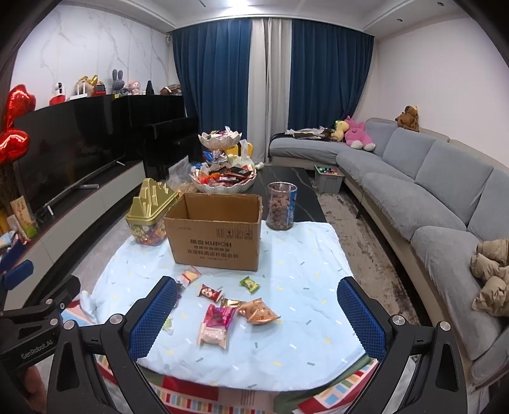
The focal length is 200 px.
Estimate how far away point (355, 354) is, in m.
0.287
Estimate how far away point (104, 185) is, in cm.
117.9
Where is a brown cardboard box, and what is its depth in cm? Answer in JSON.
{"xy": [211, 230], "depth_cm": 43.8}
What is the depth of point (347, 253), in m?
1.137
